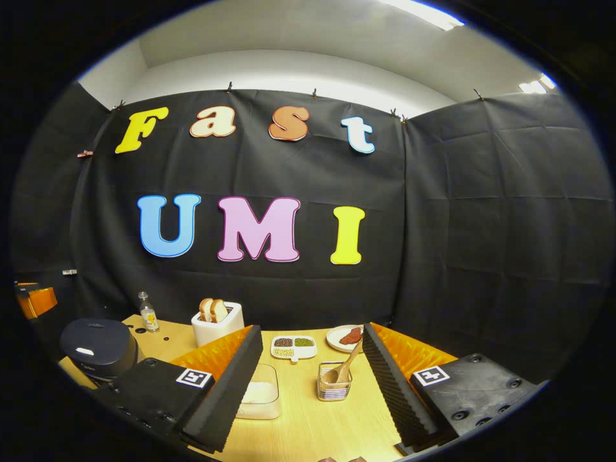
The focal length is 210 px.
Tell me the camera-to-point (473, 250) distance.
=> 72 cm.
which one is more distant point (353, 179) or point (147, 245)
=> Point (353, 179).
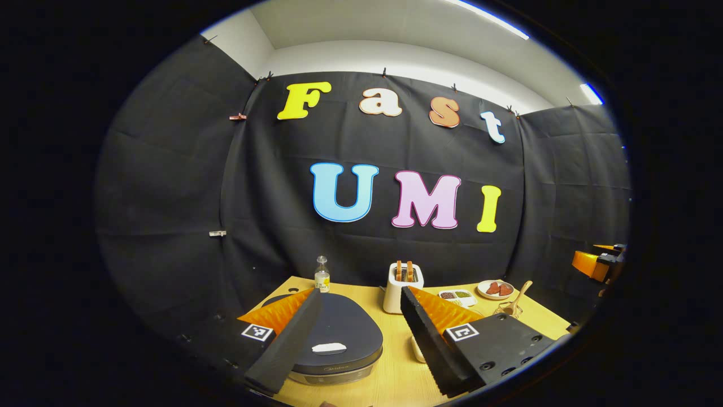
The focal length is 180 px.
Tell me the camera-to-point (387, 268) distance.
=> 83 cm.
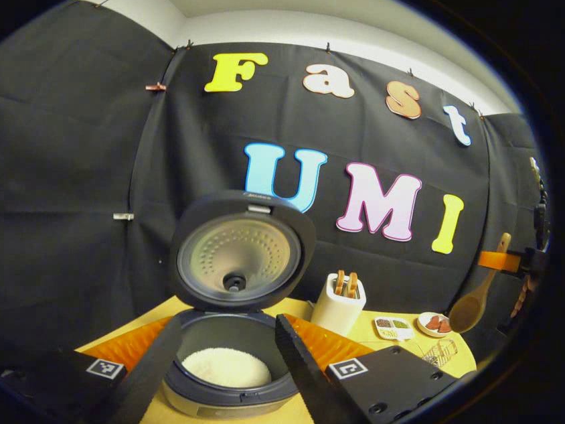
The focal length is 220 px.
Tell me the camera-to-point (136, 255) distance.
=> 79 cm.
